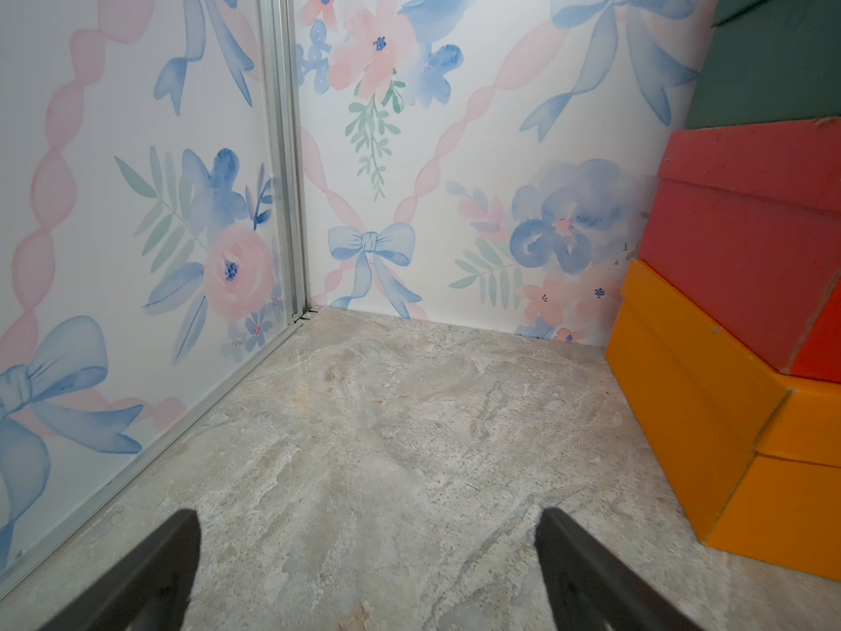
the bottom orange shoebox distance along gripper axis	8.2 cm
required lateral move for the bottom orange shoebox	right
